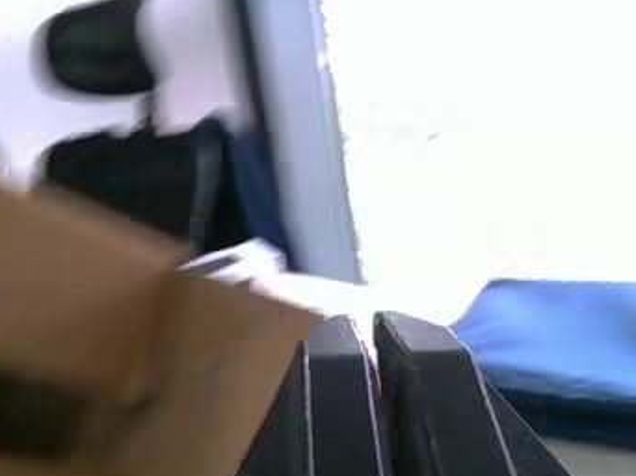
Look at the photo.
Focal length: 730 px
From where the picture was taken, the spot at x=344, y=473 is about 6.4 centimetres away.
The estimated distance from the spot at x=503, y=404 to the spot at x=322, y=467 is 2.1 centimetres.
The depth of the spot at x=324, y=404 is 7.3 centimetres.
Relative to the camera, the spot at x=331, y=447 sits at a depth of 6.7 centimetres.
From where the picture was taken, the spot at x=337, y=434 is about 6.9 centimetres away.
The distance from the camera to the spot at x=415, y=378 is 7.5 centimetres.
